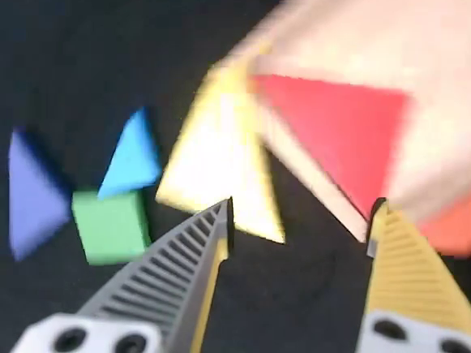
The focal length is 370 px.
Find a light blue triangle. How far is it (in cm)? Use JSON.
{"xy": [134, 154], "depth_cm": 17.8}
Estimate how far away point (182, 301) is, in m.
0.082
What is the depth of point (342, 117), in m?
0.165
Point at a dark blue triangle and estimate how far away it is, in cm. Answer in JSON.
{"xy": [32, 195], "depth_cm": 19.1}
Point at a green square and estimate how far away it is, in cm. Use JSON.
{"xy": [109, 225], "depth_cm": 18.9}
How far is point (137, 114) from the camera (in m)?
0.174
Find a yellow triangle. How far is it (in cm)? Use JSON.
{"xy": [220, 167], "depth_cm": 18.0}
